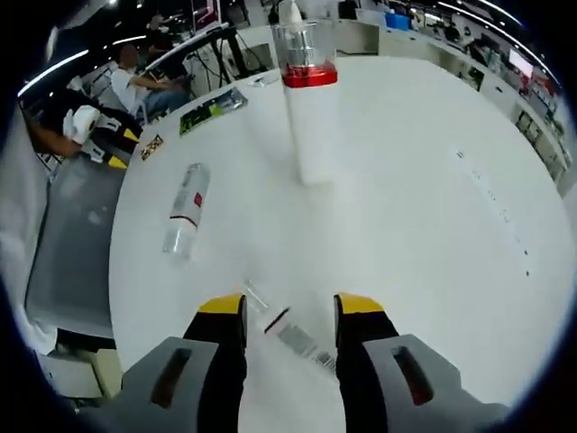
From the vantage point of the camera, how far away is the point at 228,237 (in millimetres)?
199

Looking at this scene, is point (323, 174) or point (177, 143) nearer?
point (323, 174)

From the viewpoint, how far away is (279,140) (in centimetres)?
26.4

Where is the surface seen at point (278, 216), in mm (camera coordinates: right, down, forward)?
(-13, 4, 202)

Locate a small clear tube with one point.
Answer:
[293,336]

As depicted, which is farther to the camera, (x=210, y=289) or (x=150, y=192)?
(x=150, y=192)

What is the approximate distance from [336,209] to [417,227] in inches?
3.67

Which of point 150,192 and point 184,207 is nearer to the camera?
point 184,207

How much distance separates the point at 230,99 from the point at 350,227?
37.5cm

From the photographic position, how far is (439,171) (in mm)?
199

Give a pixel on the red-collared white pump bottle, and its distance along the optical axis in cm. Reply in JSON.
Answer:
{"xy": [306, 108], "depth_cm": 12.6}

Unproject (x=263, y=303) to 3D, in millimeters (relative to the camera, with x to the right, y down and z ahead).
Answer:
(-25, 83, 160)

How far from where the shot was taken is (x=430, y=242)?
160mm

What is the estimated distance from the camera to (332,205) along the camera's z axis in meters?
0.199

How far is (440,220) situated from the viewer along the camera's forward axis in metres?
0.169

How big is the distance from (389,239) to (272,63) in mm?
2064

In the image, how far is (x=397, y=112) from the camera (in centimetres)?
26.9

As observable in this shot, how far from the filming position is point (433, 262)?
150 mm

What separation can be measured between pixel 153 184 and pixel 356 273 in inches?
13.23
